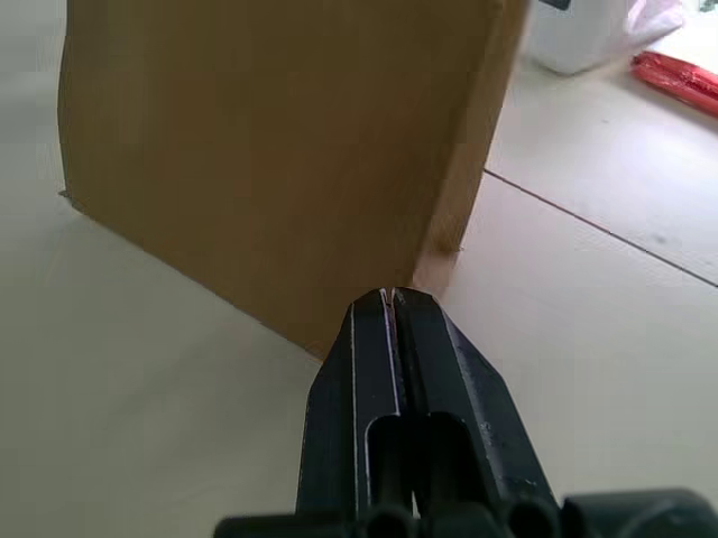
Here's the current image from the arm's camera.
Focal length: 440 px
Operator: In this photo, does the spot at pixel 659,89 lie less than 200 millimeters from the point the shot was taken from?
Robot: No
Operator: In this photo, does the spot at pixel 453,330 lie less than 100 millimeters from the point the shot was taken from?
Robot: Yes
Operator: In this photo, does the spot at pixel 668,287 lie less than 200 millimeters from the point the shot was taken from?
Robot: No
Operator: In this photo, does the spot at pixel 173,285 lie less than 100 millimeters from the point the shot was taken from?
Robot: No
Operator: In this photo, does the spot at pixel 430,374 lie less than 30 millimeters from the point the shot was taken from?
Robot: No
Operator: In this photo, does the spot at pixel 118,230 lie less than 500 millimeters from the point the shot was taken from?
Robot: Yes
